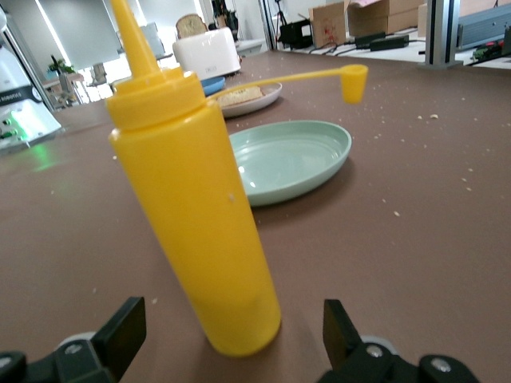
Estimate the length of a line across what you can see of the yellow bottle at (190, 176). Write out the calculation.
Real span ≈ 16.6 cm
Endpoints: (122, 38), (271, 339)
Apparent span = √((271 - 122)² + (339 - 38)²) = 336 px
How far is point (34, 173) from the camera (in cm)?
61.6
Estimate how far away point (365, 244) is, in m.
0.23
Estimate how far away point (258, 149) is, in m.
0.43
